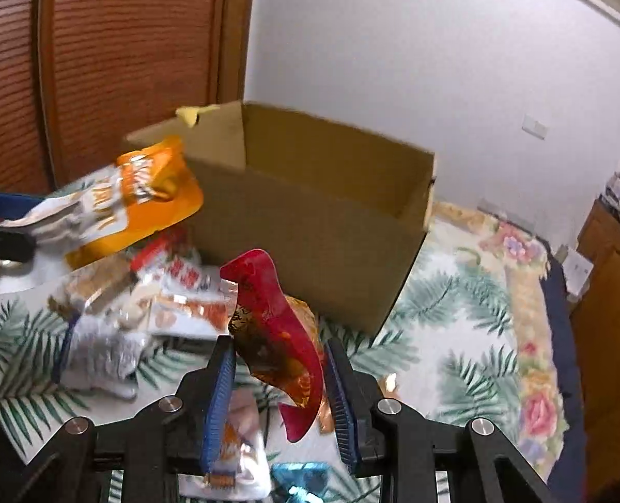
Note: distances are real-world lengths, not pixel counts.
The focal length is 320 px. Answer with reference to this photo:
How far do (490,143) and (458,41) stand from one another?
63.8cm

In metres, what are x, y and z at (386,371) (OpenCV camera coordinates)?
(0.068, 0.104, 0.259)

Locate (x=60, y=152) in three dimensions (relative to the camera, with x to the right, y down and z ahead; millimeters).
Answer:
(-682, -287, 650)

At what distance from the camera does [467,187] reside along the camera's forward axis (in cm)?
184.1

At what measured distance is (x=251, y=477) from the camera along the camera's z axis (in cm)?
16.8

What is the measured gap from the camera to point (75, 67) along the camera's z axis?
576mm

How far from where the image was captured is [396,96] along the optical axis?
174.3 centimetres

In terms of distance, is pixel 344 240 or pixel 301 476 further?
pixel 344 240

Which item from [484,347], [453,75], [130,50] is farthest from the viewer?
[453,75]

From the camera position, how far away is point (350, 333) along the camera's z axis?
28.7cm

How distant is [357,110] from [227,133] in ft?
5.519

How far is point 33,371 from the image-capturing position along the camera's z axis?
0.176 m

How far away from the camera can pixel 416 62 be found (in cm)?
156.9

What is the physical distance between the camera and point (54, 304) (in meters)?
0.229

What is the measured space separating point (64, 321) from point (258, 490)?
0.226 m

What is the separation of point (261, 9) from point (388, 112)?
114.8 centimetres

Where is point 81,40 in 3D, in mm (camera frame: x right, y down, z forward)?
(-591, -584, 544)

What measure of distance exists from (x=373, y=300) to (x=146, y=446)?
0.734 ft

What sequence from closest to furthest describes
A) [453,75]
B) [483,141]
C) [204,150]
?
[204,150], [453,75], [483,141]

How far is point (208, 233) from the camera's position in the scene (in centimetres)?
29.6

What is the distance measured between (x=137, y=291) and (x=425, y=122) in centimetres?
192.0

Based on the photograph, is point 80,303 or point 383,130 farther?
point 383,130

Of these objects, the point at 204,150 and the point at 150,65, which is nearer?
the point at 204,150
